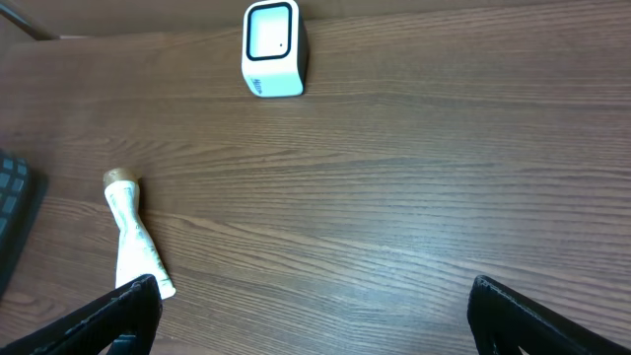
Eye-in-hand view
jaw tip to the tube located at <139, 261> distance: 0.426 metres
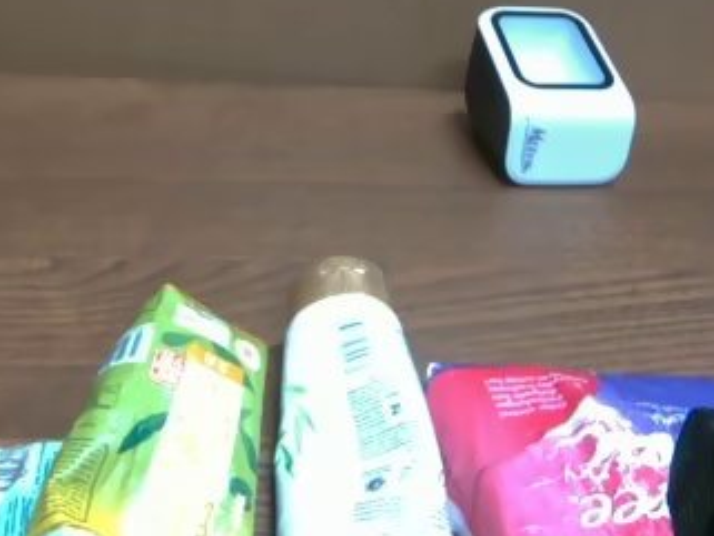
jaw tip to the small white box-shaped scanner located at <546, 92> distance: 0.436 metres
